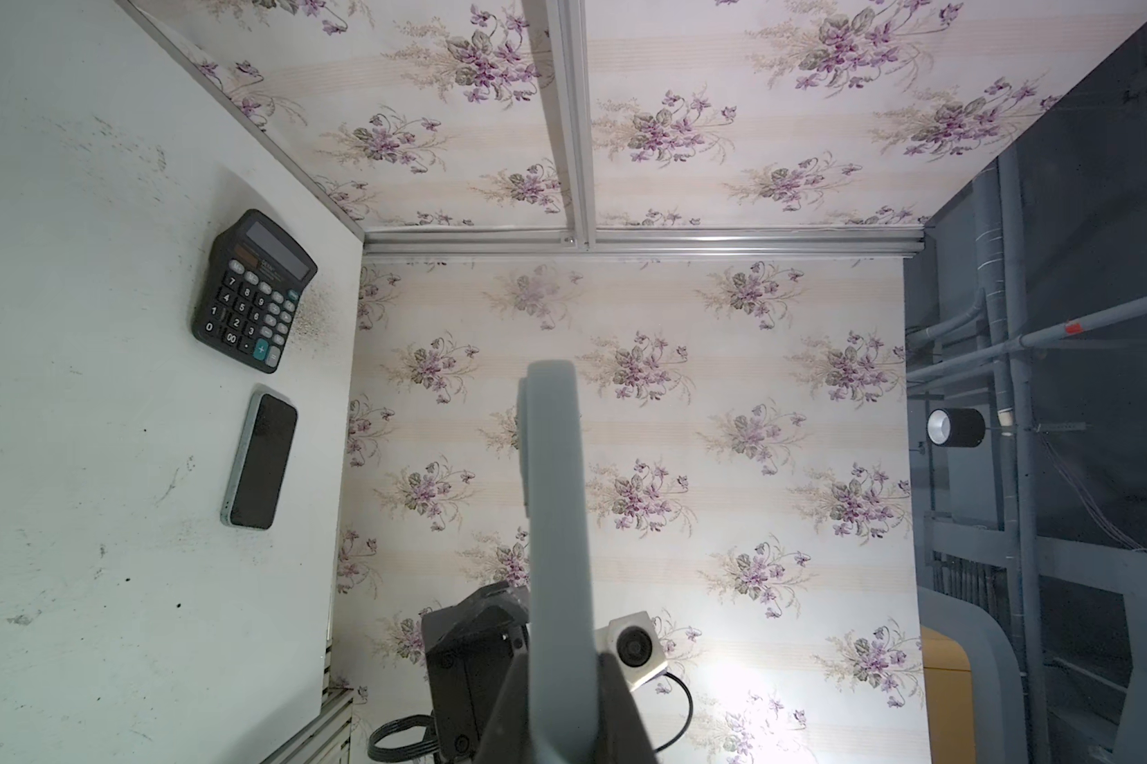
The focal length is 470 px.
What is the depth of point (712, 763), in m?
0.747
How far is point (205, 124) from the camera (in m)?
0.482
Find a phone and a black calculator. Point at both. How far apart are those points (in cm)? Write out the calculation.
Phone: at (272, 416), depth ≈ 57.5 cm
Black calculator: at (263, 269), depth ≈ 53.4 cm
Gap across the image ≈ 15.9 cm
Depth gap = 57.5 − 53.4 = 4.1 cm
Straight-line distance = √(gap across the image² + depth gap²) = √(15.9² + 4.1²) = 16.4 cm
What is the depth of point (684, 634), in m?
0.775
